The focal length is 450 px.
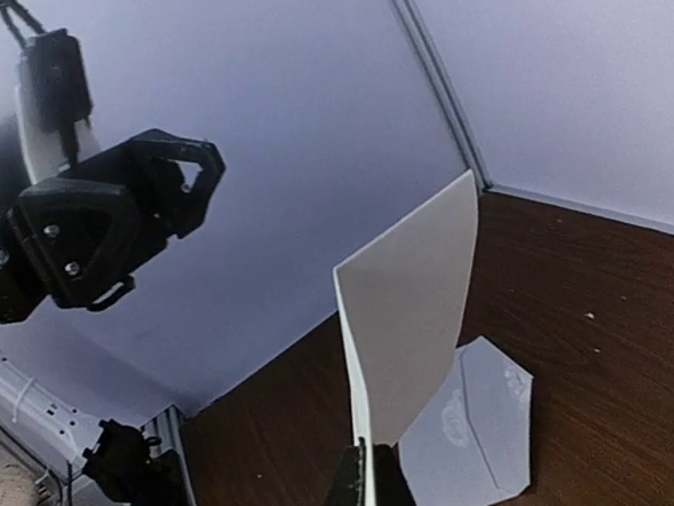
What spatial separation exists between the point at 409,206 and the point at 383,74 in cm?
24.7

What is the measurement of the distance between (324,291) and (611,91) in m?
0.561

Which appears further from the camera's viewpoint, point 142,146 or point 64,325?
point 64,325

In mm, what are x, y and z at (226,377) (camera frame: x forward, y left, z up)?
(759, 194, -218)

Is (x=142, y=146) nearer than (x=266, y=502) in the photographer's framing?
Yes

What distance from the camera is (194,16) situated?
23.14 inches

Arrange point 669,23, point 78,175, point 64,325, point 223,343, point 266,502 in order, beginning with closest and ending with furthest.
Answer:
point 78,175
point 669,23
point 266,502
point 64,325
point 223,343

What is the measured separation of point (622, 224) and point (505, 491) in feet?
1.358

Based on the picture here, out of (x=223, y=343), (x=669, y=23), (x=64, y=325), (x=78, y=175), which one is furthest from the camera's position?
(x=223, y=343)

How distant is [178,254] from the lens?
677 mm

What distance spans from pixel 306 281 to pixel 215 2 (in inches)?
18.89

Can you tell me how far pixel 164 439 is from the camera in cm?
66.8

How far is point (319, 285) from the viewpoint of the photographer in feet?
2.592

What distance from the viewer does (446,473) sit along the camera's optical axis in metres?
0.413

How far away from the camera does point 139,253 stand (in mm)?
242

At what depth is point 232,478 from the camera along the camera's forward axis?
1.775 ft

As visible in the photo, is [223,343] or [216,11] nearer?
[216,11]

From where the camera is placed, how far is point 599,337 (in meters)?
0.443

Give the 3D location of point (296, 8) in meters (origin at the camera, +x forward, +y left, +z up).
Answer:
(0.649, 0.068, 0.388)

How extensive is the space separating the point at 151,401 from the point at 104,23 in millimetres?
610

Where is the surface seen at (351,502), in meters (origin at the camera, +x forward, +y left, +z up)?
(0.071, -0.002, -0.044)

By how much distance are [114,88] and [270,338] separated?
479 mm

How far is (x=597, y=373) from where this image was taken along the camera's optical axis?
0.411m
